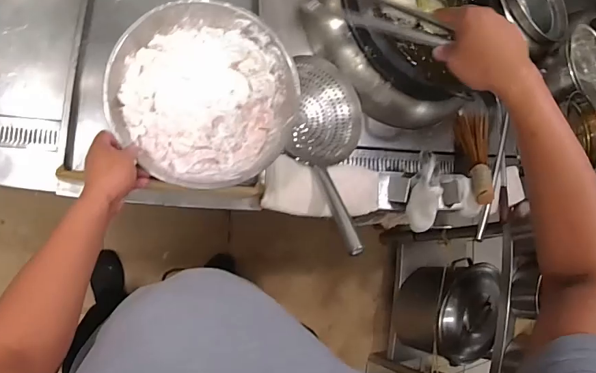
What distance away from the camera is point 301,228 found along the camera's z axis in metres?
1.688

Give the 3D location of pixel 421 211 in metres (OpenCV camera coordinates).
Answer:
(0.262, 0.061, 0.866)

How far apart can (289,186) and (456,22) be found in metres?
0.450

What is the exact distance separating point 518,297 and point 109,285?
1316mm

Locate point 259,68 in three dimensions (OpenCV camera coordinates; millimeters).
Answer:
(-68, -211, 740)

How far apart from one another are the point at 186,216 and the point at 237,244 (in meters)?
0.259

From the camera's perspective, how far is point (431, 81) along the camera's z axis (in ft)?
2.883

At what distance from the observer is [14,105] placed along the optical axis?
698 mm

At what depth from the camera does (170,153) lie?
0.694 m

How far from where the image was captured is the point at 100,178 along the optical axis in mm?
507

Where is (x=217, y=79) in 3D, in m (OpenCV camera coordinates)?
(-0.136, -0.183, 0.693)

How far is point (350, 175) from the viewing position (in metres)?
0.891

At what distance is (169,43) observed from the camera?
0.711m

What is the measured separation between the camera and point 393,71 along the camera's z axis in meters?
0.914

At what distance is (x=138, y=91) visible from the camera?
683 mm
